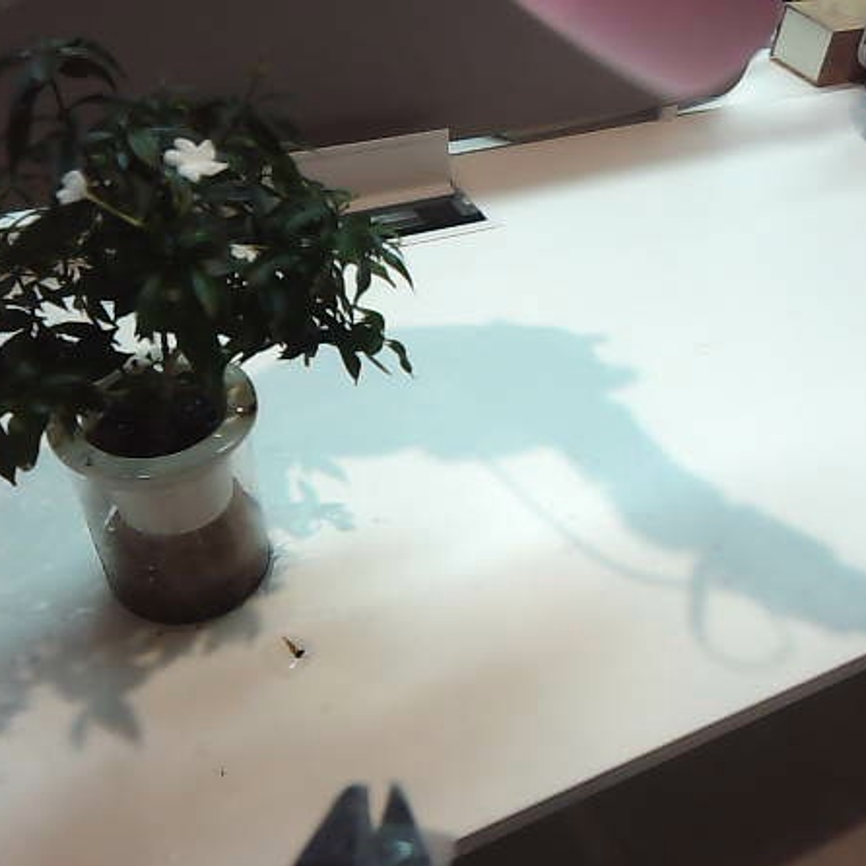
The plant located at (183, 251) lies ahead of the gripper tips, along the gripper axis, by 29.1 centimeters.
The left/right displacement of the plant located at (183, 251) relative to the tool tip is 10.6 centimeters left.
